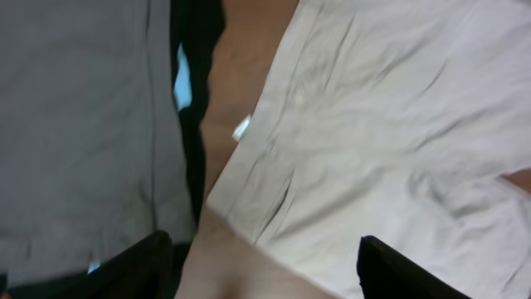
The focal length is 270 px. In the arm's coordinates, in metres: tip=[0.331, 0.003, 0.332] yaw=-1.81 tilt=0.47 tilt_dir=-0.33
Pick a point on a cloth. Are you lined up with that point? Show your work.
Cloth: pixel (382, 141)
Going straight down, the gripper lands at: (255, 174)
Gap right in the image ≈ 0.209 m
Gap up in the image ≈ 0.056 m
Image right, in the arm's axes = (cos(yaw), sin(yaw)) = (cos(-1.81), sin(-1.81)) = (-0.237, -0.972)
Image up, in the arm's axes = (-sin(yaw), cos(yaw)) = (0.972, -0.237)
Move = gap right · image right + gap up · image up = 0.209 · (-0.237, -0.972) + 0.056 · (0.972, -0.237) = (0.005, -0.216) m
New position = tip + move = (0.331, 0.003) + (0.005, -0.216) = (0.336, -0.213) m
Length of the move = √(0.005² + (-0.216)²) = 0.216 m
Lined up (within 0.02 m)? 0.216 ≥ 0.02, so no
